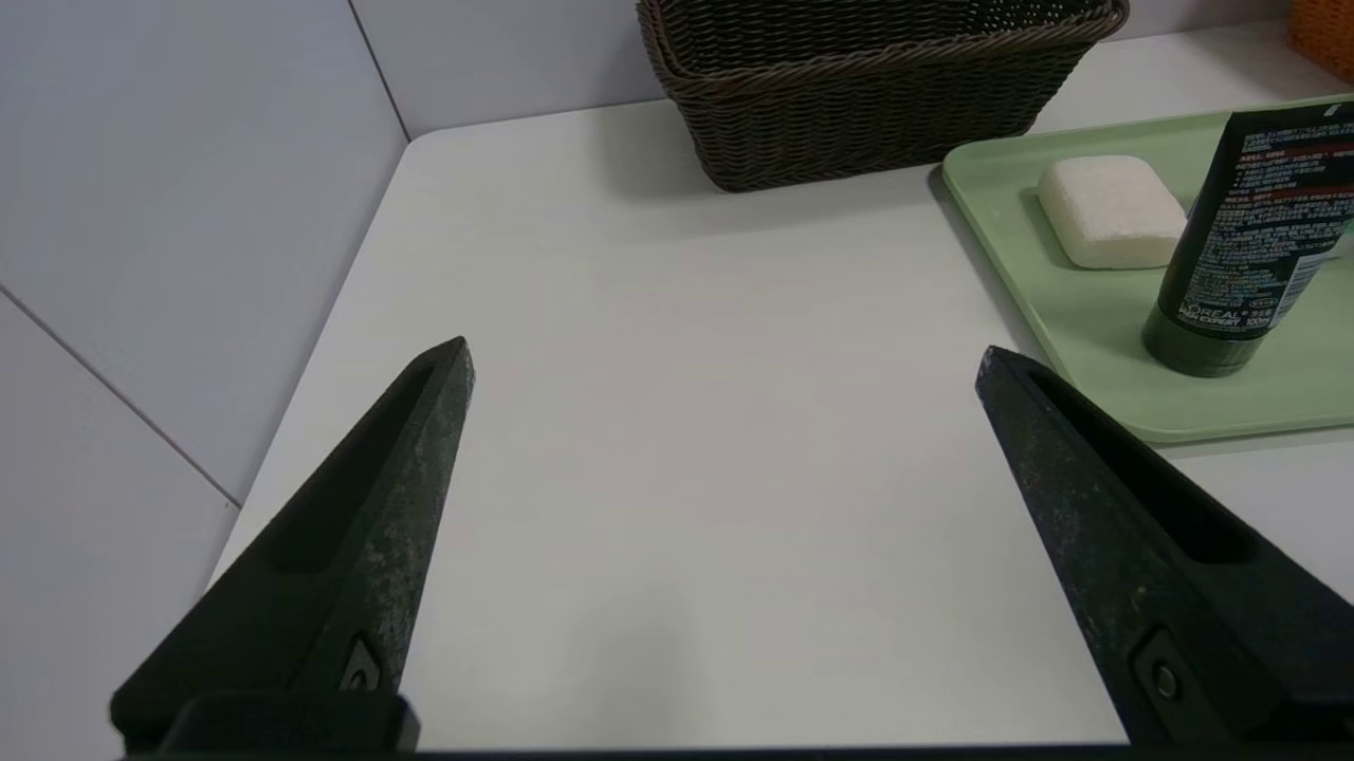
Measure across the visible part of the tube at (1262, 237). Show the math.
Physical size ≈ 12.4 cm
Edge pixels: (1206, 376), (1317, 104)
Size in pixels = √((1317 − 1206)² + (376 − 104)²) = 294 px
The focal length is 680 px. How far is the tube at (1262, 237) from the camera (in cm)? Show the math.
Distance from the camera = focal length × physical size ÷ size in pixels = 680 × 12.4 ÷ 294 = 28.7 cm
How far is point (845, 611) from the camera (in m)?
0.277
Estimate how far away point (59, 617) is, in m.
0.252
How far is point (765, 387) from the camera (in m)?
0.366
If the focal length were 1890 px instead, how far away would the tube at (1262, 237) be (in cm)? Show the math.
Distance from the camera = focal length × physical size ÷ size in pixels = 1890 × 12.4 ÷ 294 = 79.7 cm
